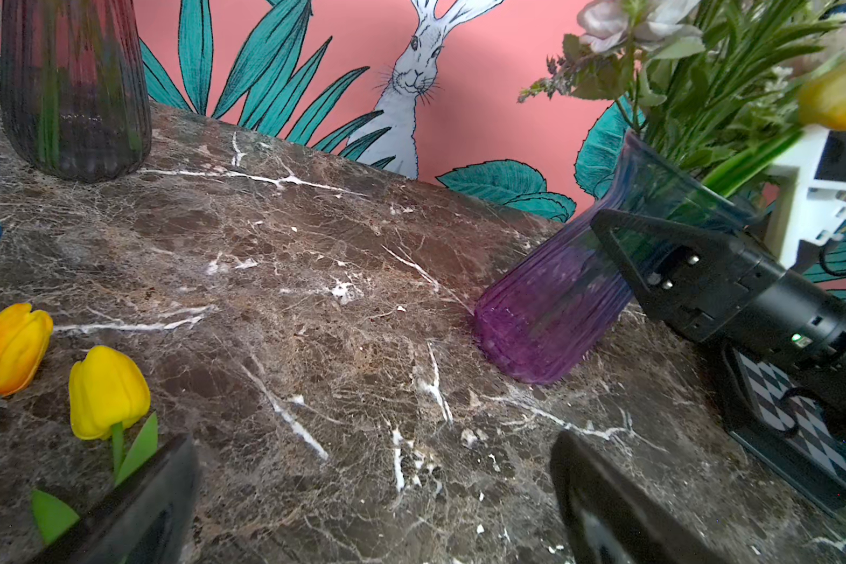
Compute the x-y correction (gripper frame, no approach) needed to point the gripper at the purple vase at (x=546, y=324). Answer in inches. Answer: The alignment correction needed for the purple vase at (x=546, y=324) in the gripper's own frame is 6.0 inches to the right and 4.4 inches down.
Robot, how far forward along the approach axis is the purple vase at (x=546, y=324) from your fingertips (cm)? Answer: 19.1 centimetres.
